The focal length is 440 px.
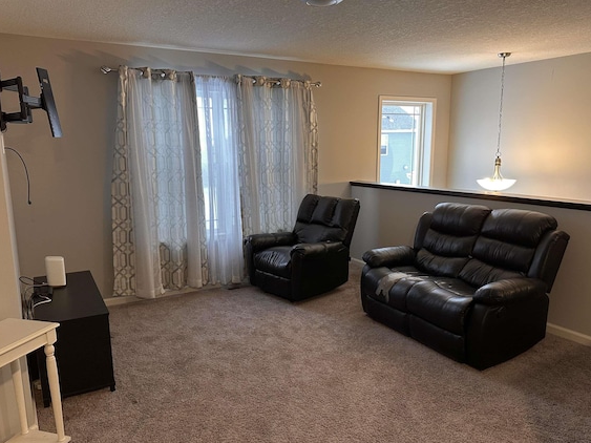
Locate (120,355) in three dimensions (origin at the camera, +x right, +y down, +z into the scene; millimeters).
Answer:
(-1279, 978, 3213)

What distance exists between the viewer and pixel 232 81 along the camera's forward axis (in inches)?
180

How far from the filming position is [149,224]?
4.23 metres

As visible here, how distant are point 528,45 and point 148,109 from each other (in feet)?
12.0

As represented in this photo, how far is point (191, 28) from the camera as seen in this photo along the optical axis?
11.8ft

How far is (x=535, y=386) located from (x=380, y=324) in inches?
50.0

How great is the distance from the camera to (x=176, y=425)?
93.3 inches

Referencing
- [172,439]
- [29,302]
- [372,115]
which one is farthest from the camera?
[372,115]

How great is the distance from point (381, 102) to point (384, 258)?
2.68m

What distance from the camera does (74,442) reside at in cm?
225

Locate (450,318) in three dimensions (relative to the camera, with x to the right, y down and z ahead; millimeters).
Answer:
(1038, 649, 2903)

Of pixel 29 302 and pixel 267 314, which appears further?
pixel 267 314

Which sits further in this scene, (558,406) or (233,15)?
(233,15)

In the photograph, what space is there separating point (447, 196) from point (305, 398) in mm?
2570

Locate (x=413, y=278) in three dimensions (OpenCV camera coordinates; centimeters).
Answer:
(92, 45, 341)

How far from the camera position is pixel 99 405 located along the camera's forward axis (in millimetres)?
2576

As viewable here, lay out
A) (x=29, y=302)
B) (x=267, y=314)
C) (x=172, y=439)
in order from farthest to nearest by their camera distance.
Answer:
(x=267, y=314) > (x=29, y=302) > (x=172, y=439)

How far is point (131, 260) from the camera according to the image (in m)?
4.25

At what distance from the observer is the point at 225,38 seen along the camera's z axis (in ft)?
12.9

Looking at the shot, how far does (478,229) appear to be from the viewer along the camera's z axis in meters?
3.58

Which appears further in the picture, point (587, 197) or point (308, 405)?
point (587, 197)

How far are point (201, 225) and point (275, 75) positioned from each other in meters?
1.88

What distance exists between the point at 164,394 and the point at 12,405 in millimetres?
808
